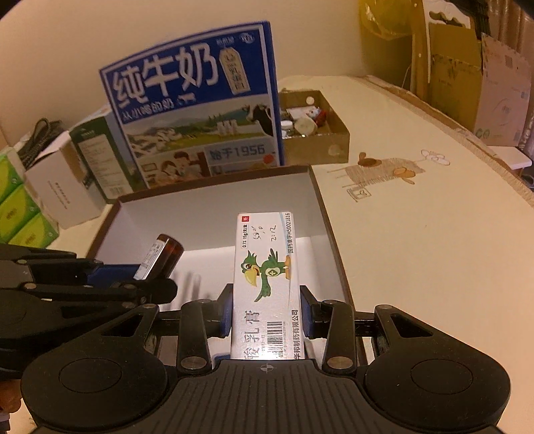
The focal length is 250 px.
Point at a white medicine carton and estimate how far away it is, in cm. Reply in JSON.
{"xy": [266, 318], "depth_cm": 11.7}
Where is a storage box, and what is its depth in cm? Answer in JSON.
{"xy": [325, 147], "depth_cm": 44.7}
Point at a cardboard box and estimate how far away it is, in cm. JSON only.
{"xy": [60, 178], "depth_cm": 37.4}
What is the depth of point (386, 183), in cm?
41.5
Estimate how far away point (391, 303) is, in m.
0.27
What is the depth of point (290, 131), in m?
0.55
